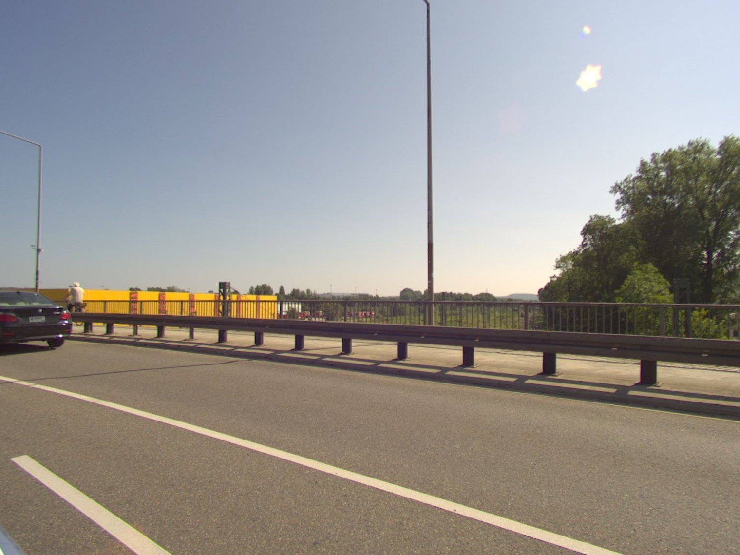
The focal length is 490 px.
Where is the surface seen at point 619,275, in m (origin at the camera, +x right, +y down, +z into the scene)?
(38.55, -0.27, 75.13)

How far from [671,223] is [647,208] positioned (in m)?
4.09

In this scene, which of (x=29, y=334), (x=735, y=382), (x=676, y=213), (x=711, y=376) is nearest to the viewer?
(x=735, y=382)

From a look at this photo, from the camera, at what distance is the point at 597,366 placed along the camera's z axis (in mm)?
8043

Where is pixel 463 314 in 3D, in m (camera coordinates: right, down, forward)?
(2.13, 0.82, 11.11)

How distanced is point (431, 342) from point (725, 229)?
8991cm

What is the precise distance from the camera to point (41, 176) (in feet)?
78.2

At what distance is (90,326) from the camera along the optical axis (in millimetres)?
11419

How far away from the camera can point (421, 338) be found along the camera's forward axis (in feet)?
27.0

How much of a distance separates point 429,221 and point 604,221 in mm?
75796

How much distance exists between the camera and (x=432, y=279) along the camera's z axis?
12.0 m

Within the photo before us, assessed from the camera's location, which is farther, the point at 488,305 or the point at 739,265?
the point at 739,265

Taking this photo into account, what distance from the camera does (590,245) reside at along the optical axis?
79.6 meters

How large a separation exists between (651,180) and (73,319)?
8760 cm

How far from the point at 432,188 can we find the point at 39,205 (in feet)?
69.6

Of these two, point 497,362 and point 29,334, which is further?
point 29,334

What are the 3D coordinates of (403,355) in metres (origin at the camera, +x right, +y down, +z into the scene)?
(0.61, 1.37, 8.73)

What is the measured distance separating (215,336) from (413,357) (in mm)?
7484

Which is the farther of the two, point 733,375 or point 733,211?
point 733,211

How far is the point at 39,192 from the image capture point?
23743 mm

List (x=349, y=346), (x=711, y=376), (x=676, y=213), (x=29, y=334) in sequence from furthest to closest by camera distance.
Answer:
(x=676, y=213) > (x=29, y=334) > (x=349, y=346) > (x=711, y=376)

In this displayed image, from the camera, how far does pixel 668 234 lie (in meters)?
76.9

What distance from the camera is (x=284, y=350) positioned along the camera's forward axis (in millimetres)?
10719
